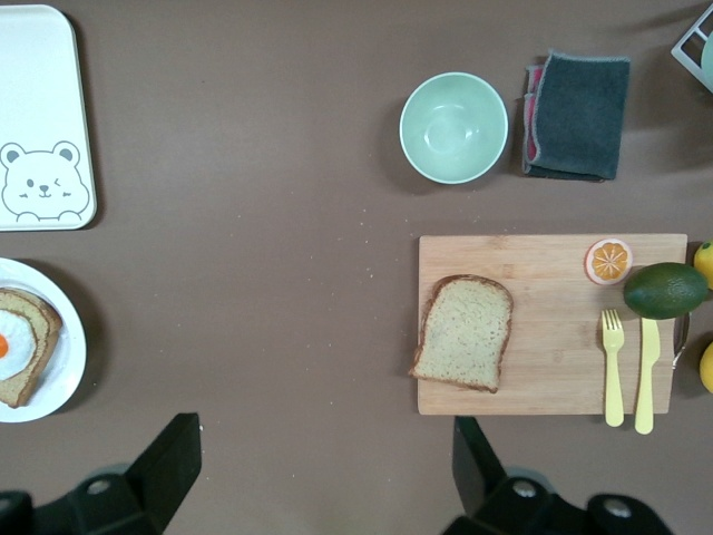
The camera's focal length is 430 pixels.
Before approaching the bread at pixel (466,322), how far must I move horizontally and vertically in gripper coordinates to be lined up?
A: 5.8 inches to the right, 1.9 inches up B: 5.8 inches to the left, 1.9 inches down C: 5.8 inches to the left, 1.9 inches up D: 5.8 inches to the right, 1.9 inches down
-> D
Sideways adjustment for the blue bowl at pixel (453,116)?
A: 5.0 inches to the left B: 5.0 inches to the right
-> B
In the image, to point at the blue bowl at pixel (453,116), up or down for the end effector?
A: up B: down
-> A
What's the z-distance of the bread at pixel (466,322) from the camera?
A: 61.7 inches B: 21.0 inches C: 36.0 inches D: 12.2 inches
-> B
